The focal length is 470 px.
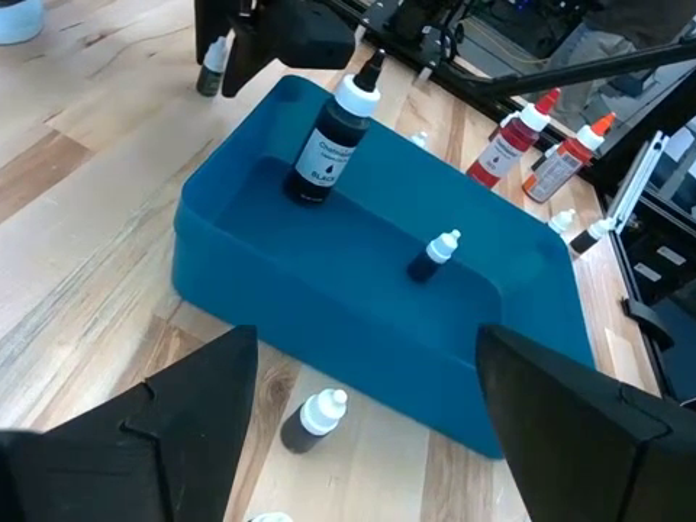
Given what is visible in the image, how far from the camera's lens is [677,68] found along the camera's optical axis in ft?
2.10

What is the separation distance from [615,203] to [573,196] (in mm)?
56

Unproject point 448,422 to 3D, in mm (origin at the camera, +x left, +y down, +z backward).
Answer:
(-59, 96, -279)

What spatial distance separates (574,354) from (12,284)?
326mm

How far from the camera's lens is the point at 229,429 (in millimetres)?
85

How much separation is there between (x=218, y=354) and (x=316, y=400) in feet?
0.47

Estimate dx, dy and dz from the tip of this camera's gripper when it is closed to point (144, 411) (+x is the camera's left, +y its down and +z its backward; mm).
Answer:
(34, 1, 45)

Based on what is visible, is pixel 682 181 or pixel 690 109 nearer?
pixel 690 109

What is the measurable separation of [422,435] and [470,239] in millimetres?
183

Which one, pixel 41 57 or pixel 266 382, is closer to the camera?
pixel 266 382

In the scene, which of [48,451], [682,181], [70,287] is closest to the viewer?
[48,451]

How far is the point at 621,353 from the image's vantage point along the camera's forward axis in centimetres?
45.5

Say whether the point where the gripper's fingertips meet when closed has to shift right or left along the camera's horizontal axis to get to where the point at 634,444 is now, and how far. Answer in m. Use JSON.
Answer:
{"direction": "right", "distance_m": 0.030}

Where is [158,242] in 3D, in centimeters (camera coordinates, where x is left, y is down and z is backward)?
(11.5, -1.1, -27.9)

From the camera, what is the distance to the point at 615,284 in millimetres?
545

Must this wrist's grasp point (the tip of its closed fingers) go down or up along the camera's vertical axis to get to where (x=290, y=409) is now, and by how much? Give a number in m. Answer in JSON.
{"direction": "down", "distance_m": 0.060}

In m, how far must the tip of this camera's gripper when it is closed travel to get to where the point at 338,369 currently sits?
0.17

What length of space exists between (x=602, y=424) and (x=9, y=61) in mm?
400

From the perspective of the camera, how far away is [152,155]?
0.32 meters

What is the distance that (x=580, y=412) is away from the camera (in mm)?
69

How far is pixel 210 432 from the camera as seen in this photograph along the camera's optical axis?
0.08 meters

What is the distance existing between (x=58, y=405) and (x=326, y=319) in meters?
0.13

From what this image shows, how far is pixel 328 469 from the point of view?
24.1 centimetres

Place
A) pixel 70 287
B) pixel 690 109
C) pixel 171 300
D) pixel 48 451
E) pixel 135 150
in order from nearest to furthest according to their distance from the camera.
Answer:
pixel 48 451, pixel 70 287, pixel 171 300, pixel 135 150, pixel 690 109

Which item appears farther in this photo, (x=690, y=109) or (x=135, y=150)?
(x=690, y=109)

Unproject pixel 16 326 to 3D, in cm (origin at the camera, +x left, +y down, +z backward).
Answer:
(15.4, 3.1, -21.0)

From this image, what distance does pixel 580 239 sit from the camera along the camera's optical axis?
548 millimetres
